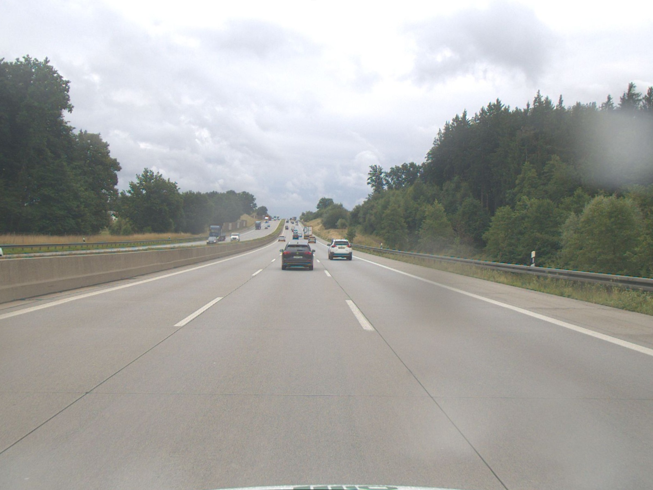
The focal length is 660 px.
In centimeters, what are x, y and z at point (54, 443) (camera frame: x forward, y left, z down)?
(494, 206, 143)

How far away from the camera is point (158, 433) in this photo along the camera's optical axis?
5195 mm

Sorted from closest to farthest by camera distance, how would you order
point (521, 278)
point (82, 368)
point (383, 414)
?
1. point (383, 414)
2. point (82, 368)
3. point (521, 278)

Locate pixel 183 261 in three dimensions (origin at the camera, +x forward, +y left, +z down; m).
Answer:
(39.62, 8.62, 0.93)

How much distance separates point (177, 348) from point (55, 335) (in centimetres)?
254

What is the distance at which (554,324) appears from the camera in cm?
1315

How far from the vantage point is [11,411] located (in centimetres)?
585

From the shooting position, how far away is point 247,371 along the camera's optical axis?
7.94m

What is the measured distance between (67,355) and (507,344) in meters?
6.52

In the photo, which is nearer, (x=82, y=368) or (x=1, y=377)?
(x=1, y=377)

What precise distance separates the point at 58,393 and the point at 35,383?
48 cm

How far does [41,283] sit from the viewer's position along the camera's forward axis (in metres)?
18.0

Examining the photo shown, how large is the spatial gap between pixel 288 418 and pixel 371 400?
1033mm

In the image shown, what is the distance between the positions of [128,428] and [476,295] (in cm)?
1577

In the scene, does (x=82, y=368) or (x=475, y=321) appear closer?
(x=82, y=368)

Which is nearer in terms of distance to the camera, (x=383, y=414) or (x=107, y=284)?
(x=383, y=414)

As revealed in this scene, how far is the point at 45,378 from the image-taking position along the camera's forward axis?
7269mm

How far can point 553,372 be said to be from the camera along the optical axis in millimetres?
8148

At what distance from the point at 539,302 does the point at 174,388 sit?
1330 cm

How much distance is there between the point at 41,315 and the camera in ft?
43.7

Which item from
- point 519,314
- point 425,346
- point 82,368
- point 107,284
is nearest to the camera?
point 82,368

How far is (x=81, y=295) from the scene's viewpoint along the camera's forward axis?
58.0 ft

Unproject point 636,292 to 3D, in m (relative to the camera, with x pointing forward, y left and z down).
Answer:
(16.54, -7.69, 1.11)
